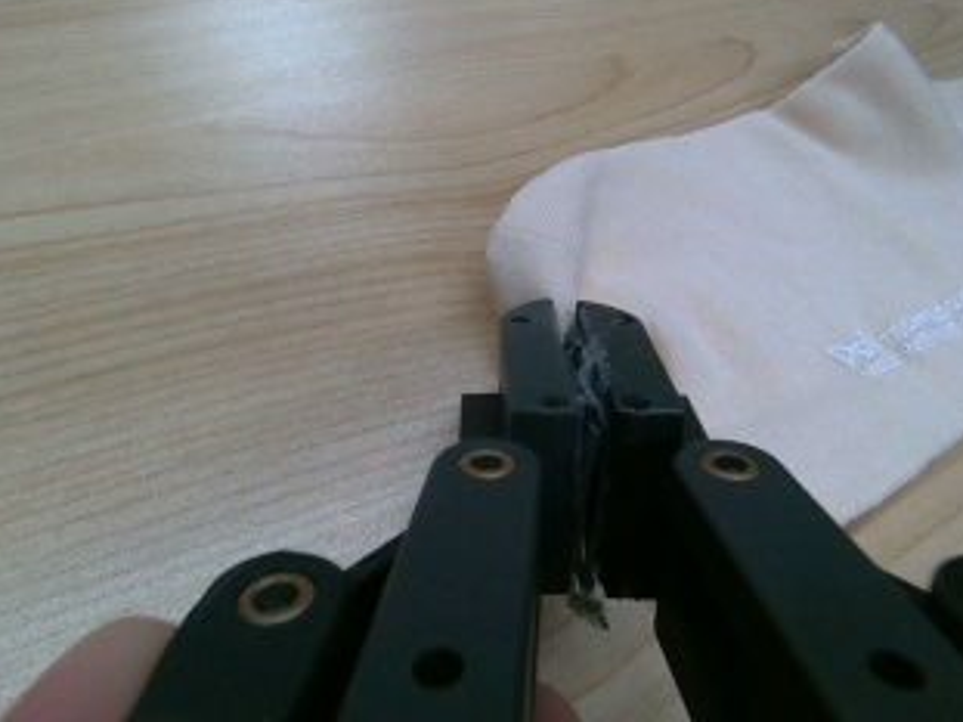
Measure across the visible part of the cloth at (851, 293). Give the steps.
Actual size ≈ 8.4 cm
Edges: (733, 121), (954, 443)
Apparent size = √((954 − 733)² + (443 − 121)²) = 391 px
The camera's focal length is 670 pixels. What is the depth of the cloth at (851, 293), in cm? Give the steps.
Depth = focal length × actual size ÷ apparent size = 670 × 8.4 ÷ 391 = 14.4 cm
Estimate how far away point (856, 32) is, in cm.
19.7
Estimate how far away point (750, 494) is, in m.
0.064
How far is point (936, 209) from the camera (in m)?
0.154
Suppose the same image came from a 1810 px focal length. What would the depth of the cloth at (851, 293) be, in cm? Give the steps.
Depth = focal length × actual size ÷ apparent size = 1810 × 8.4 ÷ 391 = 38.9 cm
